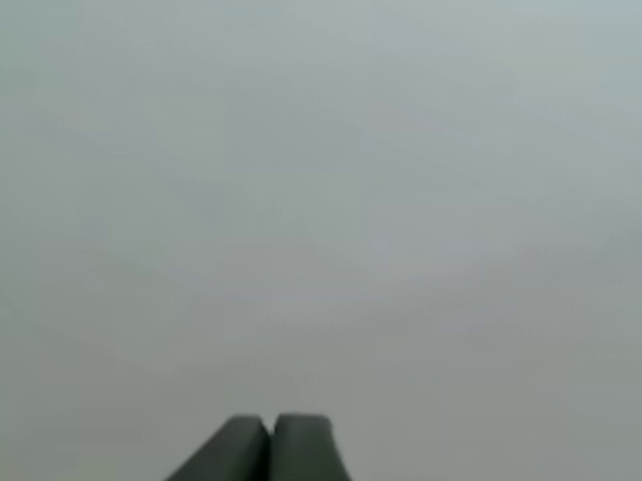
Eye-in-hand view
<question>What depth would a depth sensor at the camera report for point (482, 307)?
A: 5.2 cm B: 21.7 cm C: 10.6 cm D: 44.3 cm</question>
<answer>D: 44.3 cm</answer>
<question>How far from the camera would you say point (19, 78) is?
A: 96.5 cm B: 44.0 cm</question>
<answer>B: 44.0 cm</answer>
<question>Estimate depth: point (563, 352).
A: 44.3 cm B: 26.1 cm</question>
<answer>A: 44.3 cm</answer>
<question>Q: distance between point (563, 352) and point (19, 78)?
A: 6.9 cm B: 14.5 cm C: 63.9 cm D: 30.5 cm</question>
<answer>D: 30.5 cm</answer>
